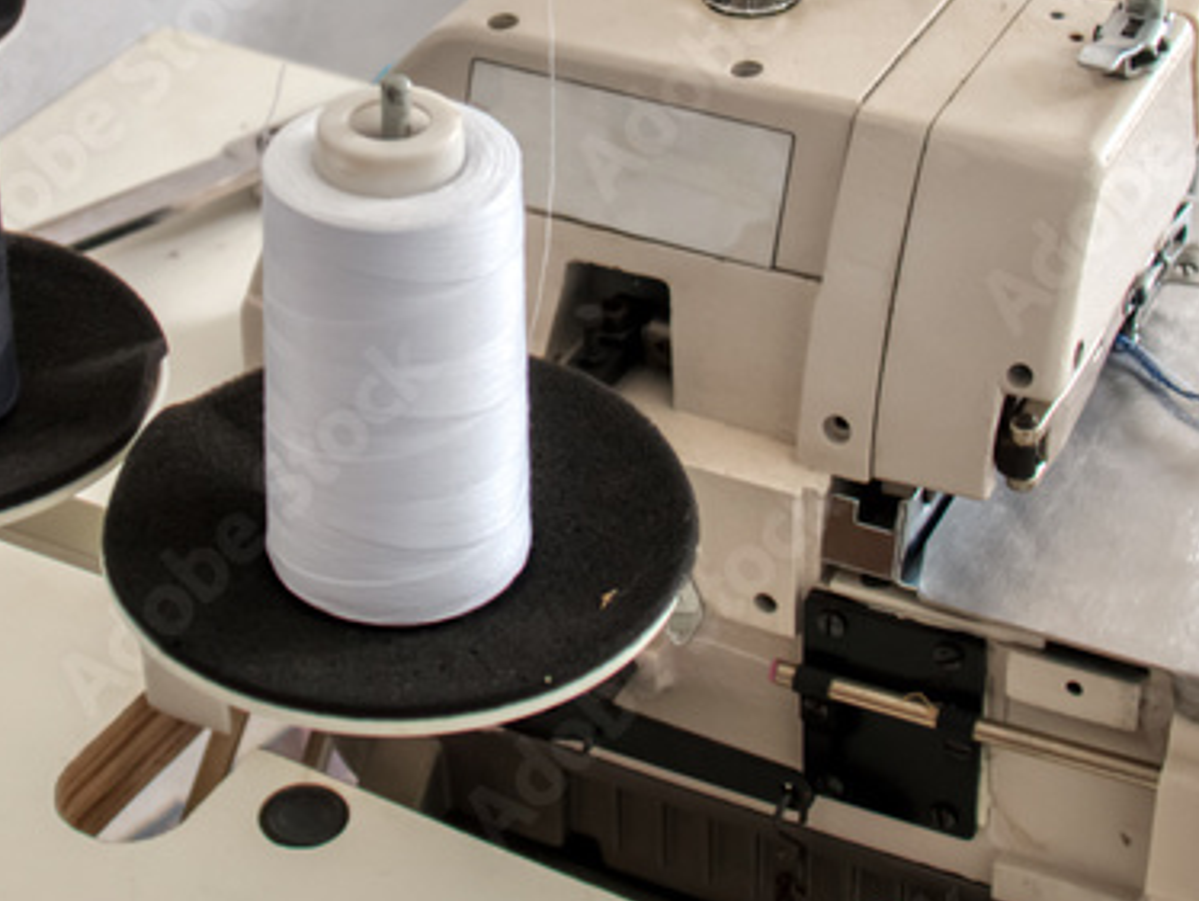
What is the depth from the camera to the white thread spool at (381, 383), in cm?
78.9
